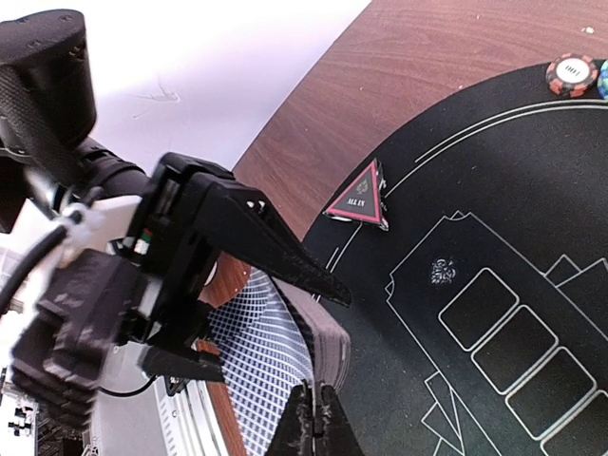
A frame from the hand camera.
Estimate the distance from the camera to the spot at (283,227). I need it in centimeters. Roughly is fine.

About 17 cm

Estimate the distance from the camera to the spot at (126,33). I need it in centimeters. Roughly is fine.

About 37 cm

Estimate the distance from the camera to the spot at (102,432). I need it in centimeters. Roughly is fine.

About 49 cm

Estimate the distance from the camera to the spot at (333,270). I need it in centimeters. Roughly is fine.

About 27 cm

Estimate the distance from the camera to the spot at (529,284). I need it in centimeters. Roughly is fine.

About 16 cm

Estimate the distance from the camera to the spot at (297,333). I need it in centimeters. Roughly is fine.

About 11 cm

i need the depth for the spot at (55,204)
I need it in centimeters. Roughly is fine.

About 14 cm

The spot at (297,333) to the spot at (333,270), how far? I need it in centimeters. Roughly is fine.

About 16 cm

